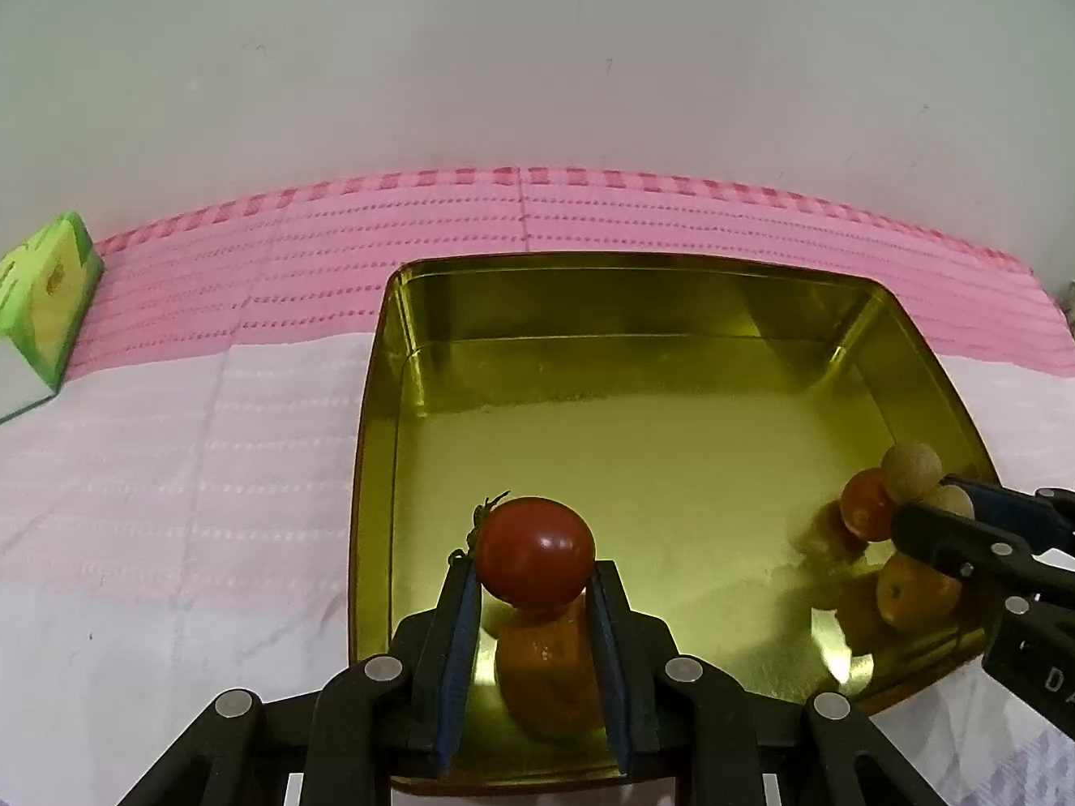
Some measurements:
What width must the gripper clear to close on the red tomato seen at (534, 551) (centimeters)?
2.8 cm
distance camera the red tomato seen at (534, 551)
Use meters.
0.109 m
